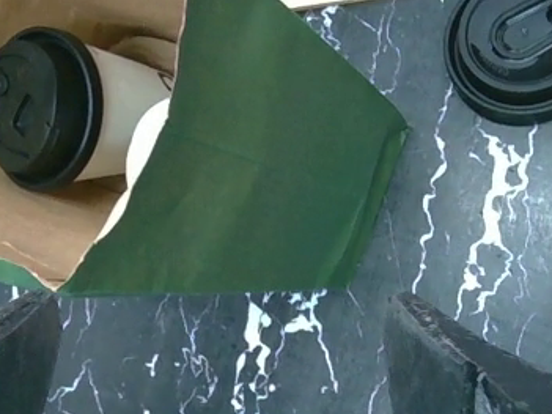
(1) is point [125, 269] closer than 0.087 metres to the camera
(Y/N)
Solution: N.
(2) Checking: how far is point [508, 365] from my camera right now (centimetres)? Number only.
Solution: 9.9
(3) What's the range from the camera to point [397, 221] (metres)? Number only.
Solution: 0.421
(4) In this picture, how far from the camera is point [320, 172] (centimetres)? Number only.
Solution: 32.0
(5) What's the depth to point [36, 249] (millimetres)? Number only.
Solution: 260
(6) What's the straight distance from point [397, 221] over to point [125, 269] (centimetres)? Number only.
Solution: 24.4
